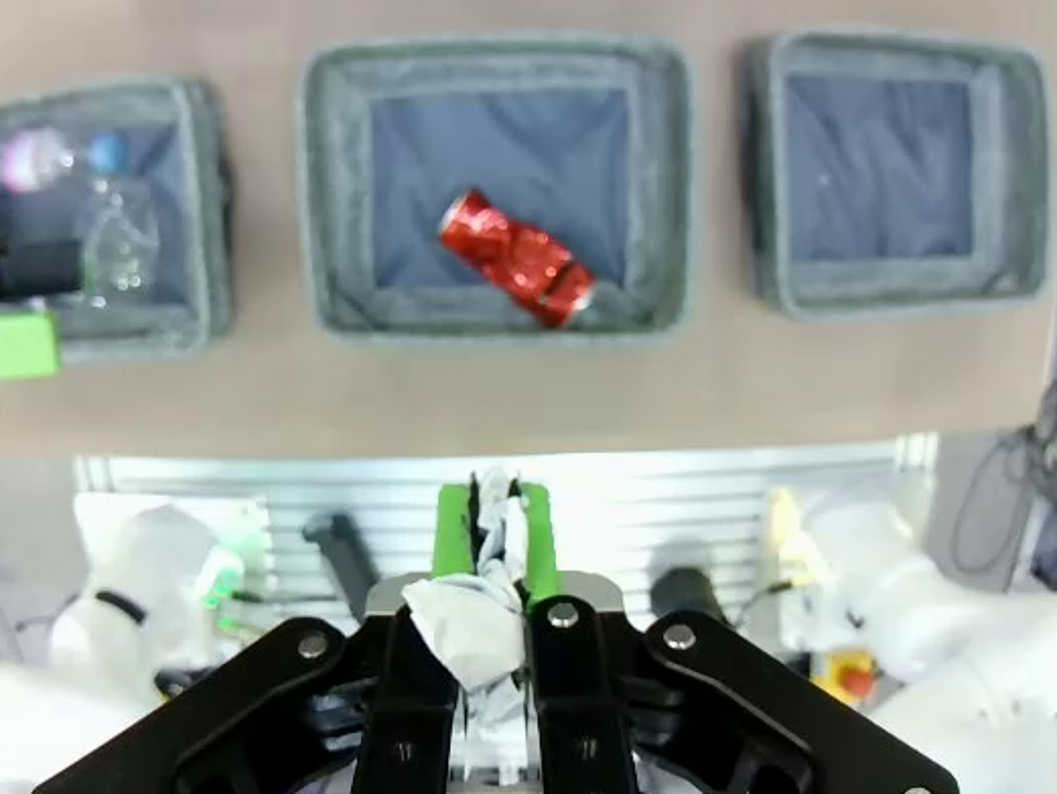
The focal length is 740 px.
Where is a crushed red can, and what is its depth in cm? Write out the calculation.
Position in the image: (516, 254)
Endpoints: (452, 203), (582, 308)
Size in pixels = √((582 − 452)² + (308 − 203)²) = 167 px
True size ≈ 12.6 cm
Distance from the camera = focal length × true size ÷ size in pixels = 740 × 12.6 ÷ 167 = 55.8 cm
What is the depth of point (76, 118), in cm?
56.0
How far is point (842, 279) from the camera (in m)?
0.589
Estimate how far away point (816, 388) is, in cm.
61.7
